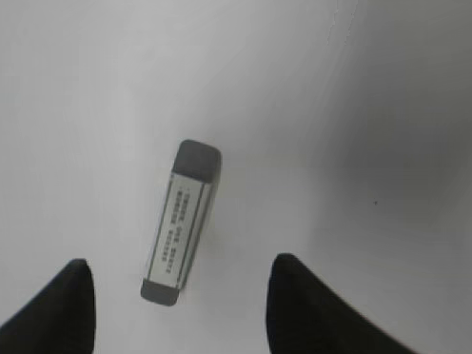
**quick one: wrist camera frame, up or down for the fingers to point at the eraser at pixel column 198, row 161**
up

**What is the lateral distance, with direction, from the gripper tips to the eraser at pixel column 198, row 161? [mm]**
right by 7

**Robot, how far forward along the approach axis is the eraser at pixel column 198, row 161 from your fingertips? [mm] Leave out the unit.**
60

